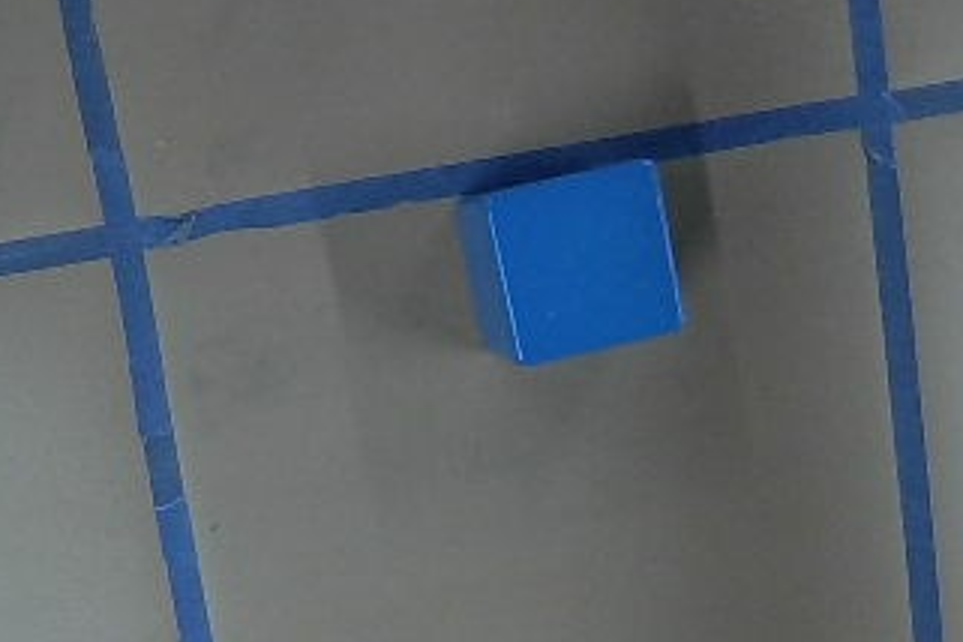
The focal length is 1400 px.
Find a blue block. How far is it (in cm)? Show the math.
Location: (574, 268)
Edge pixels: (554, 181), (590, 348)
Size in the image = √((590 − 554)² + (348 − 181)²) = 171 px
Real size ≈ 4.8 cm
Distance from the camera = focal length × real size / size in the image = 1400 × 4.8 / 171 = 39.3 cm
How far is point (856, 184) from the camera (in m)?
0.440
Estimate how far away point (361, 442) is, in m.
0.442
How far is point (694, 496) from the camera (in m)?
0.452
